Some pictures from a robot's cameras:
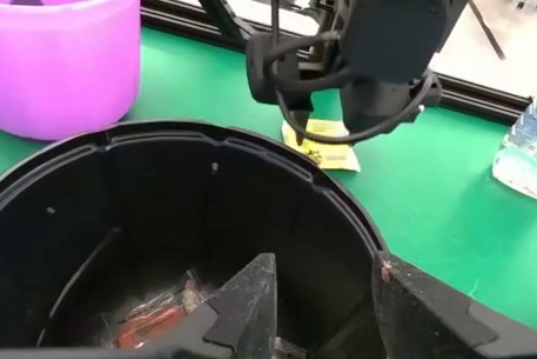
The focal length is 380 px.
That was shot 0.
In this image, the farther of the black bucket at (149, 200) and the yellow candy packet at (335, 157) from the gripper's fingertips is the yellow candy packet.
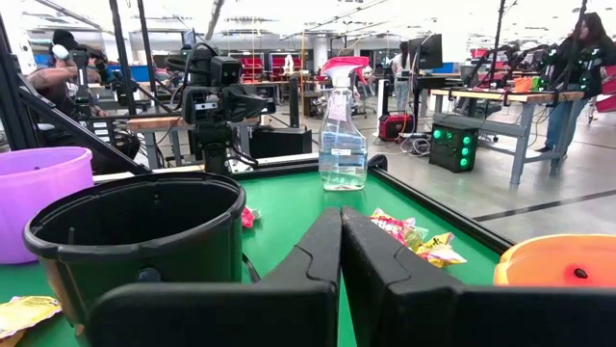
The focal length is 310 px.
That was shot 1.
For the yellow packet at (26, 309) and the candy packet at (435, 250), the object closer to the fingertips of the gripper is the candy packet.
